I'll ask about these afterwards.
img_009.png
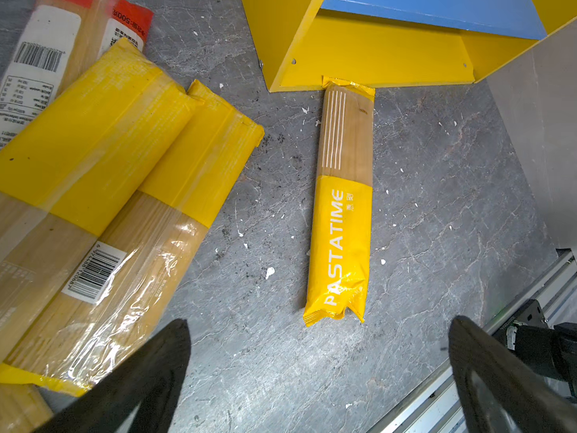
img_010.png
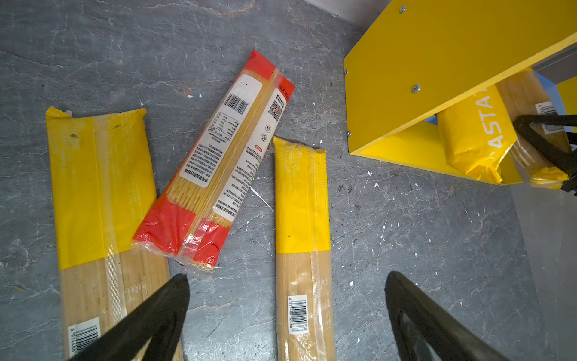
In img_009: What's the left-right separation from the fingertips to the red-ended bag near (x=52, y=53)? Left: 0.229 m
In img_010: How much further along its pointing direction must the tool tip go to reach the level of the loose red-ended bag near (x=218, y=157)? Approx. 0.174 m
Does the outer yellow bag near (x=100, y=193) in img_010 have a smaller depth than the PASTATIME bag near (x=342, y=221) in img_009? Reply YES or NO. YES
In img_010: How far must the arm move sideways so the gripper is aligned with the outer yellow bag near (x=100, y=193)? Left: 0.186 m
